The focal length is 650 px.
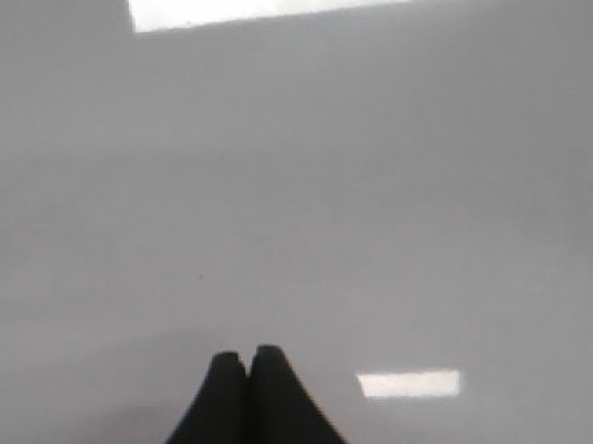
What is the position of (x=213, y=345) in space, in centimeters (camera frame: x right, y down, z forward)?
(-2.4, 3.5, 18.6)

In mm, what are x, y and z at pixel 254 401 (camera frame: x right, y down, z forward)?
(-6, 26, 95)

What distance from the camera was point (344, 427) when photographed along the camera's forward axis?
197 mm

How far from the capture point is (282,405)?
9.2 centimetres

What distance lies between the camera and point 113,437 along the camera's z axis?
191 millimetres

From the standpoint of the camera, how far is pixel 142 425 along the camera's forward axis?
19.2 cm

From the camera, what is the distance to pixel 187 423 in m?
0.087

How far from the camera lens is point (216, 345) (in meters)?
0.186

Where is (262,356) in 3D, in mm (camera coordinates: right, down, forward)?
(-6, 23, 113)

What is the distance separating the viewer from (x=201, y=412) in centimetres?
9.0

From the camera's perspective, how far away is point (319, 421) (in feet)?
0.287

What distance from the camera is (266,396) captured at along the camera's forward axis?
0.311 feet
